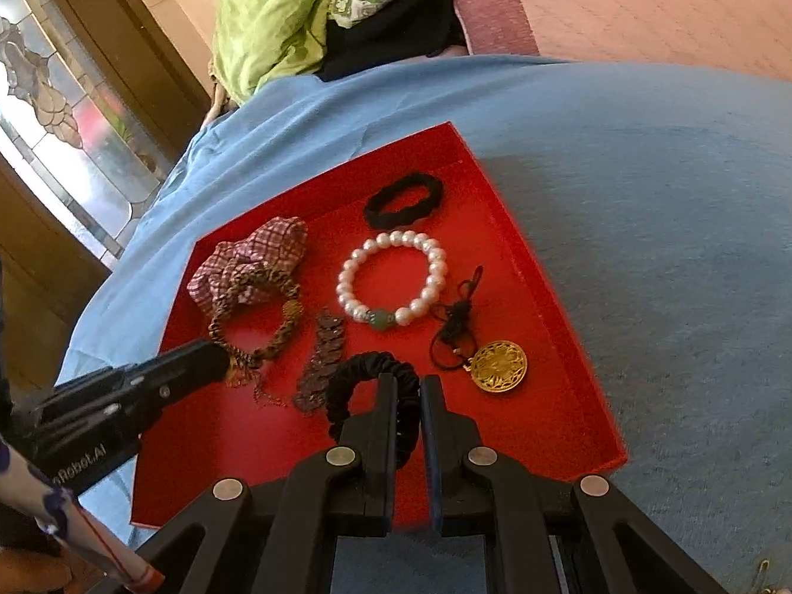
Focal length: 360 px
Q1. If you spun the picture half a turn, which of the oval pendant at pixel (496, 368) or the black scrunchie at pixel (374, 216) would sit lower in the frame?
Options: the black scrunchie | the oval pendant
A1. the black scrunchie

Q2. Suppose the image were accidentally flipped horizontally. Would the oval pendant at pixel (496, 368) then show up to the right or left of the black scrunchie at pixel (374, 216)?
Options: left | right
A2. left

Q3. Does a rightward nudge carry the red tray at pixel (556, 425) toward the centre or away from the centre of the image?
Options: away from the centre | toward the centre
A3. away from the centre

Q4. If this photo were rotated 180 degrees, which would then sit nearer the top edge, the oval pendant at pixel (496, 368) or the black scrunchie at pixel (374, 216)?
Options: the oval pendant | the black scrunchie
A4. the oval pendant

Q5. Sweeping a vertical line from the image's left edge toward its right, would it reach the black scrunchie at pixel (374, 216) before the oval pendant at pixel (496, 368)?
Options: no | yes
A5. yes

